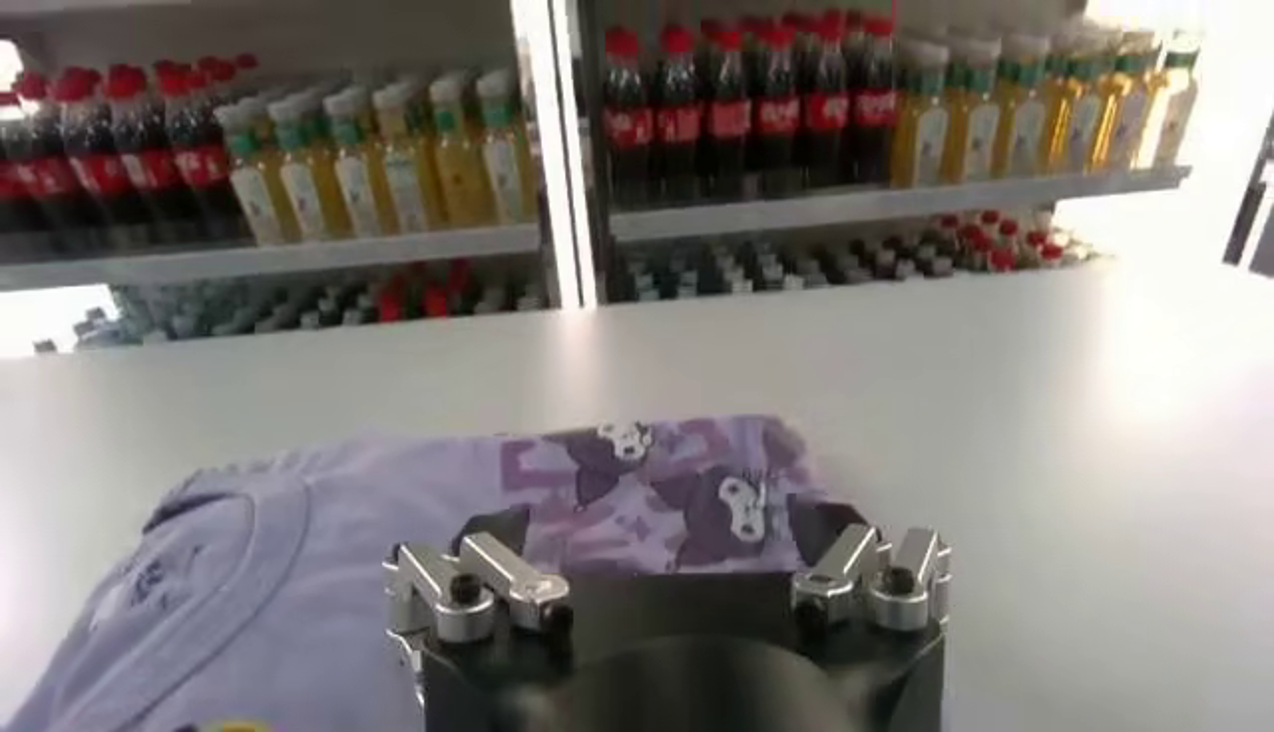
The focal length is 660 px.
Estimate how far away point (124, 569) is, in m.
0.26
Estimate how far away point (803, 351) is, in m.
0.40
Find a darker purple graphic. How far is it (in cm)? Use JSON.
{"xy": [719, 500], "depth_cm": 26.5}
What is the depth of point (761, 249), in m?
1.19
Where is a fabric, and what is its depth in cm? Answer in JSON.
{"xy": [227, 633], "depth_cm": 23.1}
